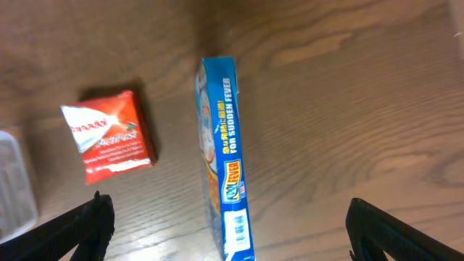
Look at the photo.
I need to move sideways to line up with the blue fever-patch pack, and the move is 1 centimetre to the left.
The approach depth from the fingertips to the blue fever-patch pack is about 10 centimetres.
